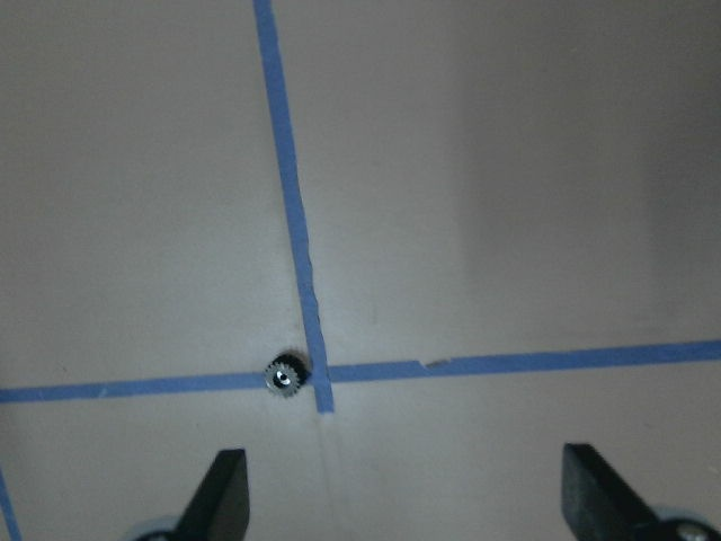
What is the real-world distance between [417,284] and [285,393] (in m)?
0.098

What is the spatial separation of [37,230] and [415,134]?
225mm

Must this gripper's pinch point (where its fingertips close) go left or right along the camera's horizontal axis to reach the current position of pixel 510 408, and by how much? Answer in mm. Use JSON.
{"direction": "right", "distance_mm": 64}

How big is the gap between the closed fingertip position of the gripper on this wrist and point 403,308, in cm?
11.5

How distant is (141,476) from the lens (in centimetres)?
32.7

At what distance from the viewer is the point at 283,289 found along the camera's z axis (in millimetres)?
280

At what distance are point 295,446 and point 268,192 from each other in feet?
0.474

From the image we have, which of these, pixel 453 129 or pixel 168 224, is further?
pixel 168 224

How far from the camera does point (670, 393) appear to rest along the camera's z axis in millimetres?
251

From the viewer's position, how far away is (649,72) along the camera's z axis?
22.3cm

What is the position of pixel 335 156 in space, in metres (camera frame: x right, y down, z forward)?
(-0.014, -0.056, 0.259)

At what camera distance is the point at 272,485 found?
308mm

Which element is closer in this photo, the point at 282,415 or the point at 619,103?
the point at 619,103

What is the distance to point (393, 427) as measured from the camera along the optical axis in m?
0.284

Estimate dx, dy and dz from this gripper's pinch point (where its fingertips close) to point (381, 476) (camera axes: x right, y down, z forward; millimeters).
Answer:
(-1, 57, 132)

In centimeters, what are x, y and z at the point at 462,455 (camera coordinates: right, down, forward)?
(5.3, 9.9, 27.9)

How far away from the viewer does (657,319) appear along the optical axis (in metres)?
0.244

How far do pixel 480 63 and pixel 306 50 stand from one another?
3.22 inches

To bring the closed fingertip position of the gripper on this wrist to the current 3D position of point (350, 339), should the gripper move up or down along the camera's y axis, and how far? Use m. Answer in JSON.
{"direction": "up", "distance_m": 0.021}

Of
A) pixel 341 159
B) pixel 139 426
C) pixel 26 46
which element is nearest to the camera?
pixel 341 159

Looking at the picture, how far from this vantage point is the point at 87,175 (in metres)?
0.289

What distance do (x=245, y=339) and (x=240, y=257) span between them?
47 mm

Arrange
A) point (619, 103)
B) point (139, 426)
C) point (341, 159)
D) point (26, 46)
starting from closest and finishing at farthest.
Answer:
point (619, 103), point (341, 159), point (26, 46), point (139, 426)

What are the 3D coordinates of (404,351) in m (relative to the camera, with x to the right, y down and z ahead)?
(0.022, 0.042, 0.273)

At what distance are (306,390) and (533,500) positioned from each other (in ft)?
0.439

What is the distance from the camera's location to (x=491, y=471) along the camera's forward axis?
27.8 cm

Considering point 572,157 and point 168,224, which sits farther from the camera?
point 168,224
